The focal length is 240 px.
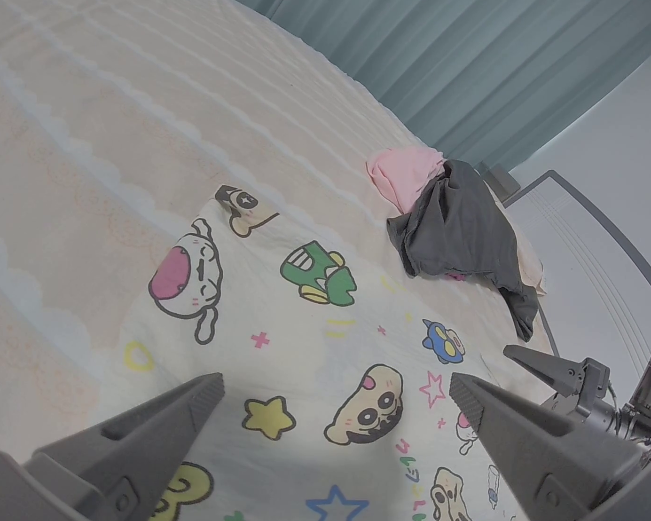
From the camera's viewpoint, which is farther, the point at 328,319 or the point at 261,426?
the point at 328,319

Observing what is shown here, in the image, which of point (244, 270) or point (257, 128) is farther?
point (257, 128)

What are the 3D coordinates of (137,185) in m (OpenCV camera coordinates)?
(-0.111, -0.044, 0.120)

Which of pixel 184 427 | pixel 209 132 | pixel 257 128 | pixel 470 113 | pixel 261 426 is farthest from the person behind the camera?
pixel 470 113

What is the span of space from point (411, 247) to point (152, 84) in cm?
31.6

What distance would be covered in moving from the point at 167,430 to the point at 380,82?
1525 mm

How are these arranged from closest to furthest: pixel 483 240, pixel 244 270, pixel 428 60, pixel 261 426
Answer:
pixel 261 426, pixel 244 270, pixel 483 240, pixel 428 60

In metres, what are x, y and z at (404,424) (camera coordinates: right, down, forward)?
(0.042, 0.088, 0.112)

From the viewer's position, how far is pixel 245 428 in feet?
0.290

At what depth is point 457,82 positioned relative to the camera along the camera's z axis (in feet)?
3.385

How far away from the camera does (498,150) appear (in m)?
1.271

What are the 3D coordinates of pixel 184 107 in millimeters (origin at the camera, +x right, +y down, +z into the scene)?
(-127, -136, 178)

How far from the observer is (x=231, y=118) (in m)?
0.211

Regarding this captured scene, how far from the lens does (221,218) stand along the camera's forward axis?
12.8 centimetres

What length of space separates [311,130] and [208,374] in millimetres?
308

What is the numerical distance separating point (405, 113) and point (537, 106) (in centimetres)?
85.3

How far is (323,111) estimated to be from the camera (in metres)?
0.388

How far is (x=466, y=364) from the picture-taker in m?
0.171

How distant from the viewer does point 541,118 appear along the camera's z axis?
104.0 centimetres

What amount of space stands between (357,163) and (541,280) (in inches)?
35.19

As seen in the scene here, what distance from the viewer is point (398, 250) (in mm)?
263

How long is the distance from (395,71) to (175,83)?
1.331m

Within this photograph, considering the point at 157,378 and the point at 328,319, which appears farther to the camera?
the point at 328,319
